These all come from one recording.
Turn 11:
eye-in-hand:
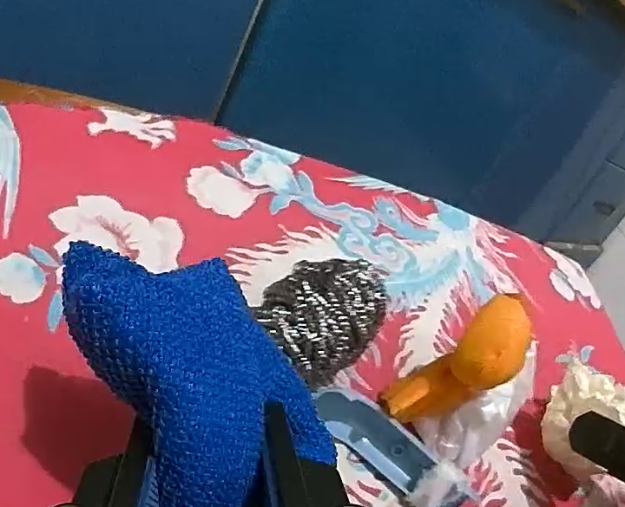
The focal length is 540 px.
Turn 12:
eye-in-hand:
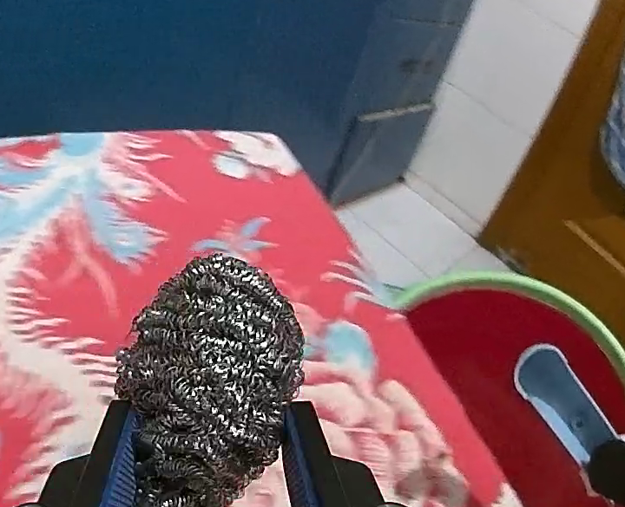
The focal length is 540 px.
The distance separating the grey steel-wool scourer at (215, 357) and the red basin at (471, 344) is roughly 37.5 centimeters.
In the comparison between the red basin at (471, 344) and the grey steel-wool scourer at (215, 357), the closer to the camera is the grey steel-wool scourer.
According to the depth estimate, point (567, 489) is 39.5 centimeters from the camera.
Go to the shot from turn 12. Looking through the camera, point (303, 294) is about 29.0 centimeters away.
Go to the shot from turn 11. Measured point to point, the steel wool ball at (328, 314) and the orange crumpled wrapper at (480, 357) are 5.4 centimeters apart.
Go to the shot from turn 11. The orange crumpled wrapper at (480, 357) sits 16.7 centimeters from the camera.
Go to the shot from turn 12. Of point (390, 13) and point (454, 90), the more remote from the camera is point (454, 90).
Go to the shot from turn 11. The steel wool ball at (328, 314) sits 18.5 centimeters from the camera.
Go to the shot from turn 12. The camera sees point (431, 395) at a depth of 26.6 centimeters.
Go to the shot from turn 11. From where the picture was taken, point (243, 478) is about 9.6 centimeters away.
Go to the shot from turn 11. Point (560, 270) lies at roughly 39.1 centimeters from the camera.
